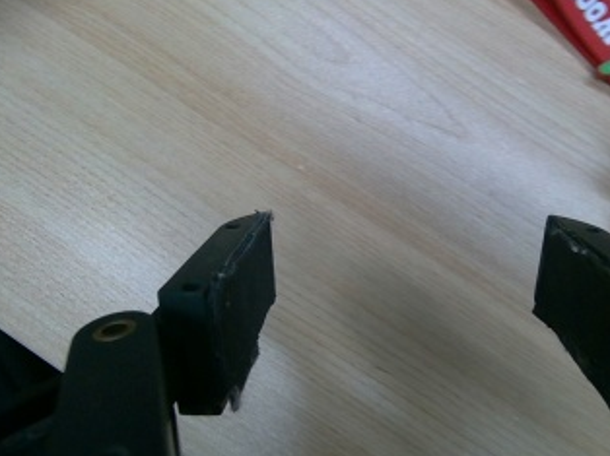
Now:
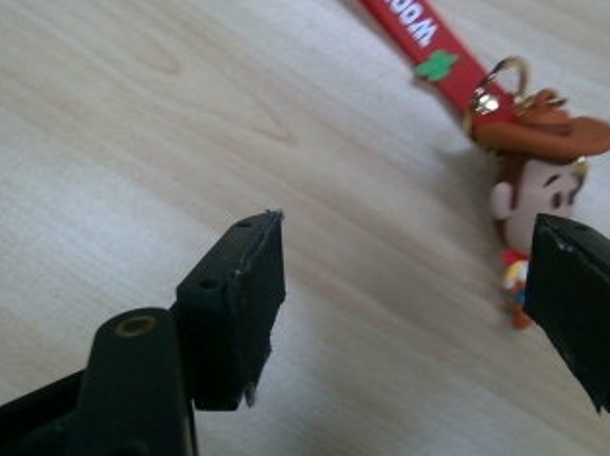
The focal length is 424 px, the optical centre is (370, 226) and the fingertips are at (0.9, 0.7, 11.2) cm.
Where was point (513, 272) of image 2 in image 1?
out of view
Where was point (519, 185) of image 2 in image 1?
out of view
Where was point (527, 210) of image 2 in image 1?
out of view
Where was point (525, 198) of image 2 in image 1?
out of view
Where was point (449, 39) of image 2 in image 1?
out of view
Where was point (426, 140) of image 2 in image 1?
[606, 141]
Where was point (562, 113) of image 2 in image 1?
out of view
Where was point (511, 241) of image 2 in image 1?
out of view
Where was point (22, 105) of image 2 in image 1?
[185, 91]
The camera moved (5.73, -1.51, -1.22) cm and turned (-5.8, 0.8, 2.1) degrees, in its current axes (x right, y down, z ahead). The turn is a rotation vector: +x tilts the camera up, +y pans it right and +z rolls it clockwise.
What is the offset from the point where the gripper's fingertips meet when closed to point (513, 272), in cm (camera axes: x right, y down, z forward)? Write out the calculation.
In image 1: out of view, so can't triangulate
Estimated depth ≈ 13.6 cm
Right of the camera = (x - centre x) * depth / focal length = (513 - 370) * 13.6 / 424 = 4.6 cm
Down from the camera = (y - centre y) * depth / focal length = (272 - 226) * 13.6 / 424 = 1.5 cm
Offset = (right, down, depth) - fingertips = (4.6, 1.5, 13.6) - (0.9, 0.7, 11.2) = (3.7, 0.8, 2.4) cm
Would closing now pinch that exact spot? no
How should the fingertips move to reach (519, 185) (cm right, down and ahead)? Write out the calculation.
In image 1: out of view, so can't triangulate
Estimated depth ≈ 12.5 cm
Right of the camera = (x - centre x) * depth / focal length = (519 - 370) * 12.5 / 424 = 4.4 cm
Down from the camera = (y - centre y) * depth / focal length = (185 - 226) * 12.5 / 424 = -1.2 cm
Offset = (right, down, depth) - fingertips = (4.4, -1.2, 12.5) - (0.9, 0.7, 11.2) = (3.5, -1.9, 1.3) cm
Would closing now pinch that exact spot? no
